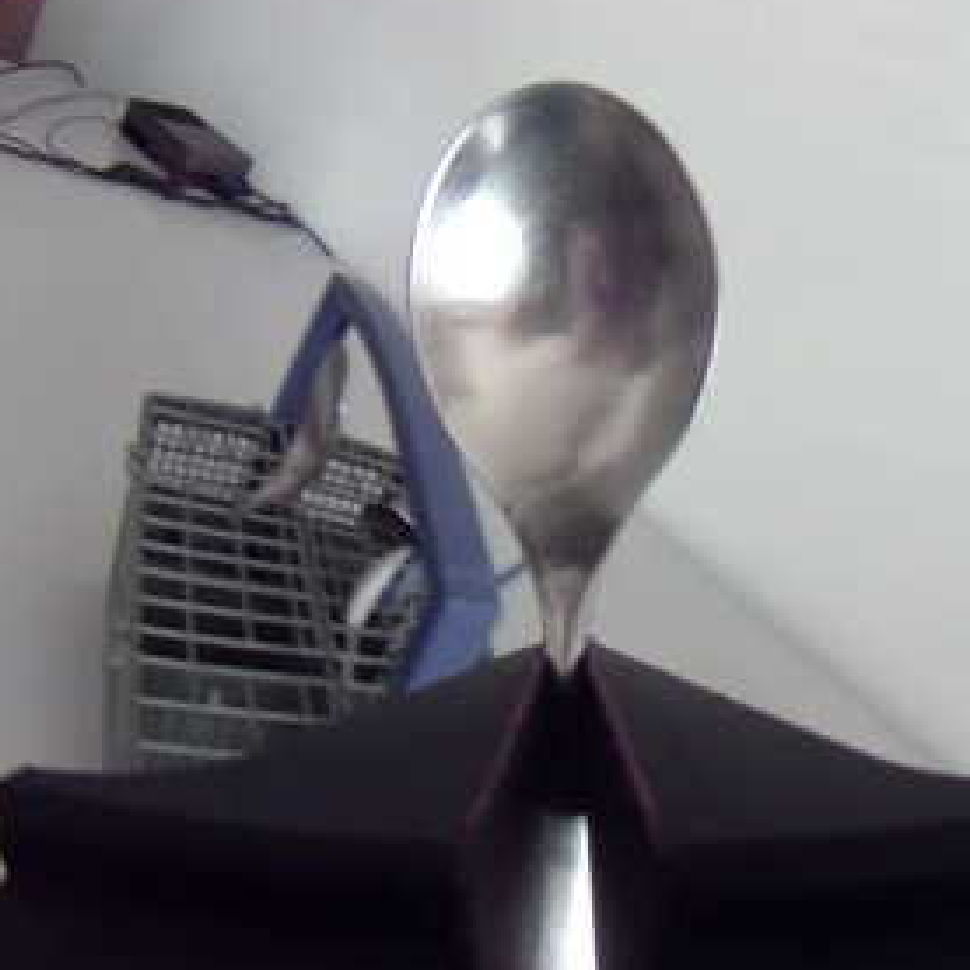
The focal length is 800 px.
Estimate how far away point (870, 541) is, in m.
0.704
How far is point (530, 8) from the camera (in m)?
0.825
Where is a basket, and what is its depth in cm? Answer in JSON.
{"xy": [236, 656], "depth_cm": 25.1}
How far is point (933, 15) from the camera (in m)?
0.611
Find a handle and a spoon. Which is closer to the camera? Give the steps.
Handle: pixel (351, 306), depth ~ 30.5 cm
Spoon: pixel (562, 250), depth ~ 9.3 cm
Compare the depths: 9.3 < 30.5
Closer: spoon
